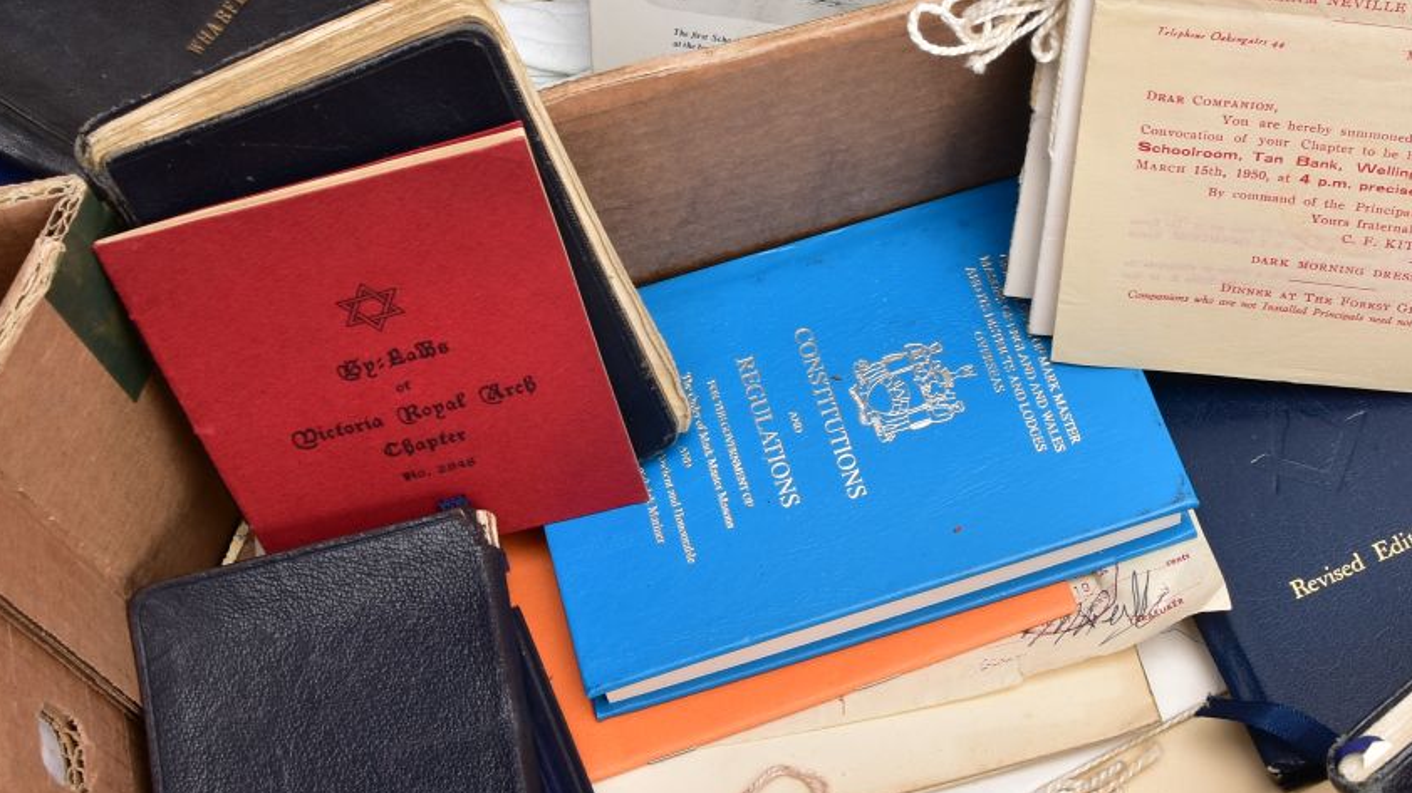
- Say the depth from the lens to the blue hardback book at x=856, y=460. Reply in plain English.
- I'd say 596 millimetres.
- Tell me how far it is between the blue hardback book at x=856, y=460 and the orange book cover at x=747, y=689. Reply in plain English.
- I'd say 63 millimetres.
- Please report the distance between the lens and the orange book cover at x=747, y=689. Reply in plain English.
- It's 584 millimetres away.
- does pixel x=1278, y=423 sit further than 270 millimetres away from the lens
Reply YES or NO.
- YES
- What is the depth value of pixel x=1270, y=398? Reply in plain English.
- Roughly 620 millimetres.
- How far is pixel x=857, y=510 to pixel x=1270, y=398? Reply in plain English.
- I'd say 115 millimetres.
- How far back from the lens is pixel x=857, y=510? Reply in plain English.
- The camera is 588 millimetres from pixel x=857, y=510.
